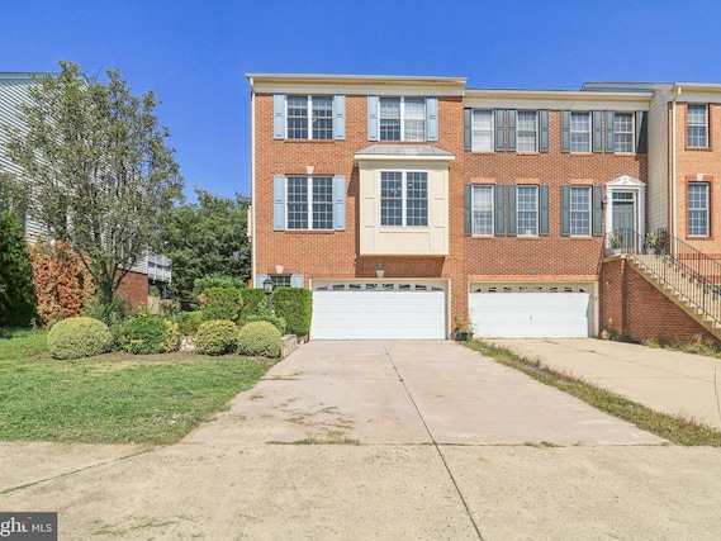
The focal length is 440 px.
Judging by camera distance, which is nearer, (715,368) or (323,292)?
(715,368)

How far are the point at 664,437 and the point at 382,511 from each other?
333 cm

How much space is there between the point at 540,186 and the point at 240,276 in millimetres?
18720

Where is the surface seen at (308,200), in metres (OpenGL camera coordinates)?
(-1.78, 2.41, -15.32)

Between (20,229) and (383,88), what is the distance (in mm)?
12780

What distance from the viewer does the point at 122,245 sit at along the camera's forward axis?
11501 millimetres

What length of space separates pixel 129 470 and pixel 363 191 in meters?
12.1

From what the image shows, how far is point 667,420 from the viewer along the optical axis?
16.4 feet

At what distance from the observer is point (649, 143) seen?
1576 cm

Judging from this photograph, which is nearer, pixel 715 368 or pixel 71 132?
pixel 715 368

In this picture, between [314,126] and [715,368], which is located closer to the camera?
[715,368]

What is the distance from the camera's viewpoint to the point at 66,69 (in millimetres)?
11316

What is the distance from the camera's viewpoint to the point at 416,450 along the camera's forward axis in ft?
13.6

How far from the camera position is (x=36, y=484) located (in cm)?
342

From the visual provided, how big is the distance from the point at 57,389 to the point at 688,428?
8150 millimetres

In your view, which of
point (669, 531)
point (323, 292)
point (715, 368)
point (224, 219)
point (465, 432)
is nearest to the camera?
point (669, 531)

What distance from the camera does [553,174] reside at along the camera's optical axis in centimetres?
1572

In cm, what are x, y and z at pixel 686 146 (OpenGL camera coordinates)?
(1133, 432, -1496)

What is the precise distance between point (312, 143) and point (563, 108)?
29.9 ft

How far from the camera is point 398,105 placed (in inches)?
613

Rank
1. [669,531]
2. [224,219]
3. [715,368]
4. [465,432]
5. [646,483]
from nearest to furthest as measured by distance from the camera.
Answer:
[669,531], [646,483], [465,432], [715,368], [224,219]

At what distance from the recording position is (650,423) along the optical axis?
192 inches

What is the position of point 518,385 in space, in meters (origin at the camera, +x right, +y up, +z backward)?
(2.62, -1.90, -7.21)
